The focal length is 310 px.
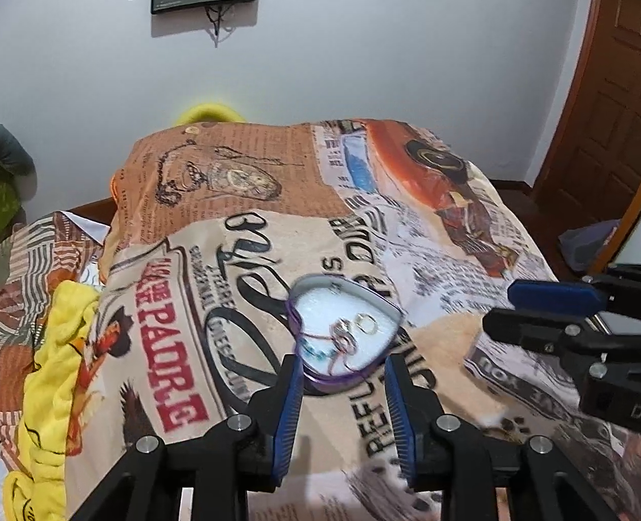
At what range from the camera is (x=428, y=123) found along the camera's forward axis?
1476mm

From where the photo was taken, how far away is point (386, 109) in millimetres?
1371

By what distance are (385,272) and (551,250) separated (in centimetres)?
165.7

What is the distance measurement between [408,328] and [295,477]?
17.4 cm

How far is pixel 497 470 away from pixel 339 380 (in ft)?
0.584

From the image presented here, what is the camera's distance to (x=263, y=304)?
0.292m

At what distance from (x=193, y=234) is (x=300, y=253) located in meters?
0.158

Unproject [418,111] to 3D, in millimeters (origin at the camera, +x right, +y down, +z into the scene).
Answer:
(485, -773, 1416)

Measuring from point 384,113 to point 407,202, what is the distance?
3.312 feet

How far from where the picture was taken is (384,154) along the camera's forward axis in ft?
2.188

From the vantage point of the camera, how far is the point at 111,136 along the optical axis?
1.055 metres

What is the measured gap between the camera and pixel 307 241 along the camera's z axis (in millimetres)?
375

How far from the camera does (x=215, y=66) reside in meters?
1.037

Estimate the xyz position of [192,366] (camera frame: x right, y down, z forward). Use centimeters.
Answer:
(-10.7, 8.5, 23.3)

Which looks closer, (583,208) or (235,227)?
(235,227)

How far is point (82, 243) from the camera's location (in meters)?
0.665

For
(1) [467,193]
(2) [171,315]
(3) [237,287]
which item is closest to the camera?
(2) [171,315]

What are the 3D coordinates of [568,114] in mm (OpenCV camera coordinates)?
(1572, -1004, 1390)

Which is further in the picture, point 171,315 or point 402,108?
point 402,108

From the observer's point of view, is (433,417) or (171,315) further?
(171,315)

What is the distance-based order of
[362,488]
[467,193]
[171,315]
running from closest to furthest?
[362,488] < [171,315] < [467,193]

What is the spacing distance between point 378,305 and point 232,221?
230mm

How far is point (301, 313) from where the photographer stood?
0.891 feet
